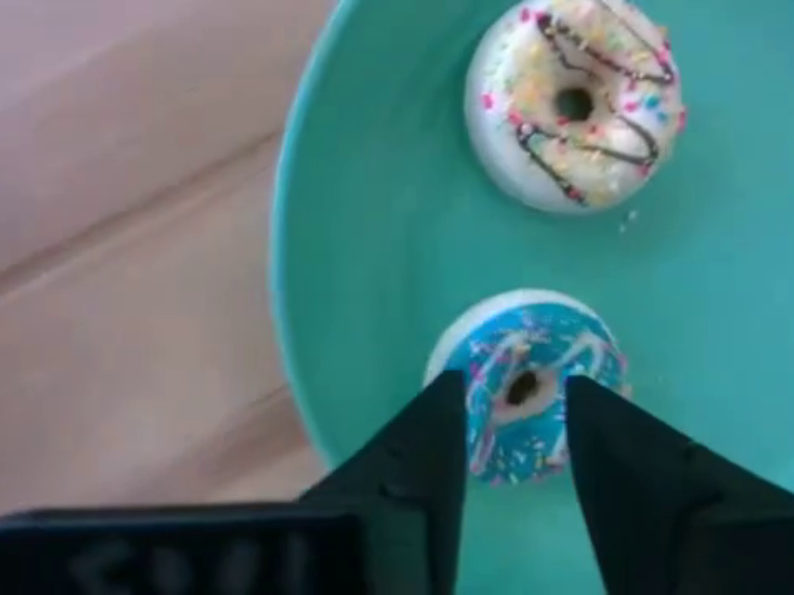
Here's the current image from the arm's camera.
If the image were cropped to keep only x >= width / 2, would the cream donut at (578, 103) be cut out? no
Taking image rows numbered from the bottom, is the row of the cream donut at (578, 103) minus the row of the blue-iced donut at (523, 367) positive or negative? positive
